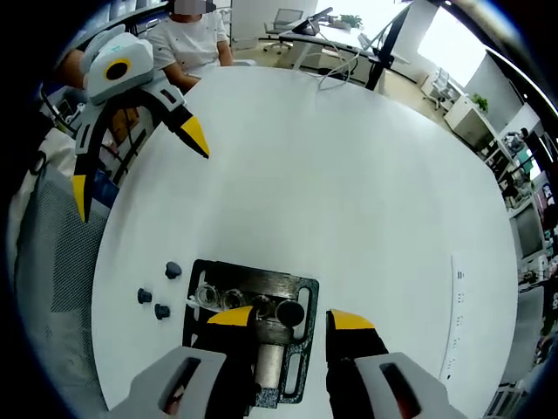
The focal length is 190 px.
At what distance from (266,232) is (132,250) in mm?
183

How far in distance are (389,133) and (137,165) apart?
1.592ft

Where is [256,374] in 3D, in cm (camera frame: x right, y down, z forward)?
(-2.9, 14.3, 12.6)

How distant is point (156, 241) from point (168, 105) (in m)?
0.16

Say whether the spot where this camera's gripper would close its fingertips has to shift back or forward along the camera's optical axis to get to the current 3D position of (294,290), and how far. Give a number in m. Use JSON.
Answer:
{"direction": "forward", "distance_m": 0.021}

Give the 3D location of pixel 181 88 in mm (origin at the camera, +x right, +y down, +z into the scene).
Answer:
(-457, -570, 540)

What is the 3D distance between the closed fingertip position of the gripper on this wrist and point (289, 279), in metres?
0.03

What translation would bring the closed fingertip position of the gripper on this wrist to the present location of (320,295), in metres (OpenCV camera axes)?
(0.031, 0.019, 0.063)

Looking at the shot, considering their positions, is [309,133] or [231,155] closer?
[231,155]

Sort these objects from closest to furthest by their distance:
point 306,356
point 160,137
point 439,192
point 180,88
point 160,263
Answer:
point 306,356, point 160,263, point 160,137, point 439,192, point 180,88

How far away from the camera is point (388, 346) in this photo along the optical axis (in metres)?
0.17

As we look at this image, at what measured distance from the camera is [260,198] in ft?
0.73

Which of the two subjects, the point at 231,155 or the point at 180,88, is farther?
the point at 180,88

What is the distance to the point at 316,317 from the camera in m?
0.18

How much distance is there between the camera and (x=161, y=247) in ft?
0.61

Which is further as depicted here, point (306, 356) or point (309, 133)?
point (309, 133)

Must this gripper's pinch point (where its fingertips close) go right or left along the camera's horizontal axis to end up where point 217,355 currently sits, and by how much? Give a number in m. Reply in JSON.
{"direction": "left", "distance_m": 0.032}

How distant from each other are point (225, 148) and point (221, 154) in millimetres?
13

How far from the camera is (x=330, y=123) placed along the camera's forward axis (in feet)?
0.98

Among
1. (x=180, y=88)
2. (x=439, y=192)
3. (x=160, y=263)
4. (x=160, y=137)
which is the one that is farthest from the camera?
(x=180, y=88)

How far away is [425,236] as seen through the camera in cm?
23.5

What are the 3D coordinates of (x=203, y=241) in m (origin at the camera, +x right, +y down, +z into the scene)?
(-0.097, 0.023, 0.195)

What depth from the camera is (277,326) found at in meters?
0.13

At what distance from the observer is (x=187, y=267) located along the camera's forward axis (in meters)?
0.18

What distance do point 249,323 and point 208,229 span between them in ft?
0.47

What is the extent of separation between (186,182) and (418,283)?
13.91 inches

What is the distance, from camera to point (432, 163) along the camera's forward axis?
31.0 centimetres
